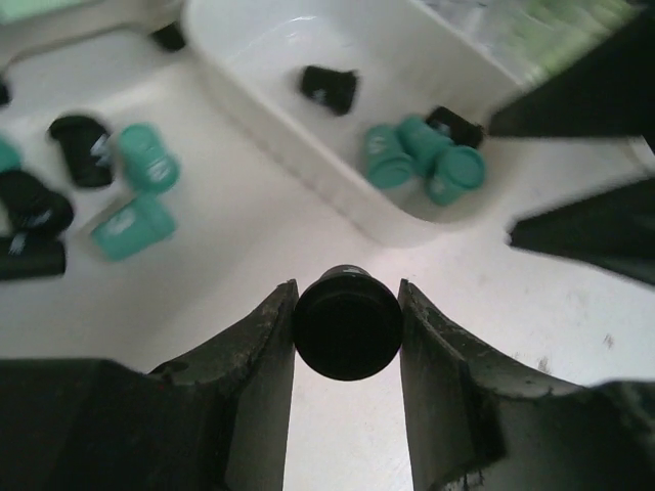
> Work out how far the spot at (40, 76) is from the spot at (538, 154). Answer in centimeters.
~41.4 cm
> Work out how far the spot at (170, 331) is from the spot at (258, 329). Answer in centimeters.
~16.8 cm
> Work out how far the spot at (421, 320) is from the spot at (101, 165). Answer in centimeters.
~23.5 cm
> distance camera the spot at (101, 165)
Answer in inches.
Estimated at 10.1 in.
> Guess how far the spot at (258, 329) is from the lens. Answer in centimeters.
Close to 10.2 cm.
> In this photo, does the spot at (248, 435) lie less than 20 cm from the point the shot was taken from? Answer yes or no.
Yes.
